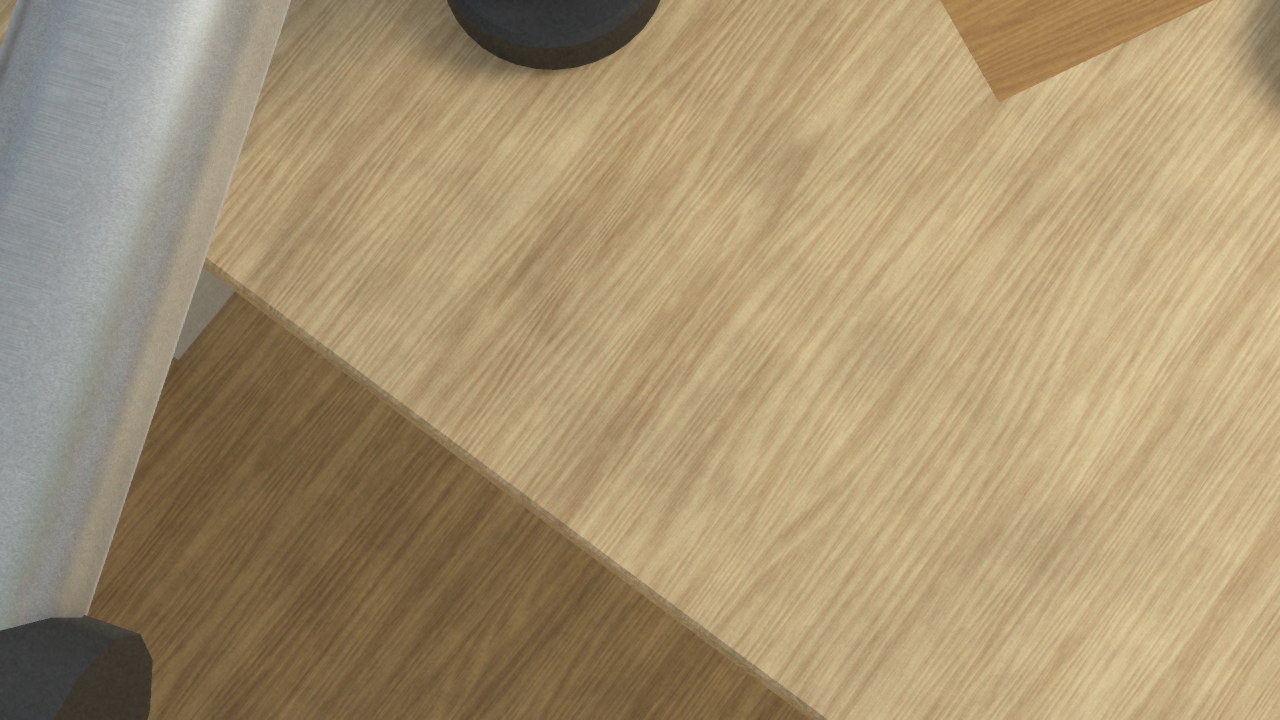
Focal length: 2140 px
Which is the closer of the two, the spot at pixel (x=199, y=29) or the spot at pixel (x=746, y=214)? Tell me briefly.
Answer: The closer one is the spot at pixel (x=199, y=29).
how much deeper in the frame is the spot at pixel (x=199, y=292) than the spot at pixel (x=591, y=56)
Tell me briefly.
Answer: Close to 58.1 cm.
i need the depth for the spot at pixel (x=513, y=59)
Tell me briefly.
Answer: Roughly 105.6 cm.
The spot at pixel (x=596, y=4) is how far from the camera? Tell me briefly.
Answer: It's about 103.4 cm away.
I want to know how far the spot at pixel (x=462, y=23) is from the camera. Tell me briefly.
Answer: Close to 105.8 cm.
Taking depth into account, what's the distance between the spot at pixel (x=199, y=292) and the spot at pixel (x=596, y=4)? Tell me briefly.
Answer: Somewhere around 68.7 cm.
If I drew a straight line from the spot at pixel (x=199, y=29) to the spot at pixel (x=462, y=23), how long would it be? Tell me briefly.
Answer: It's about 52.1 cm.
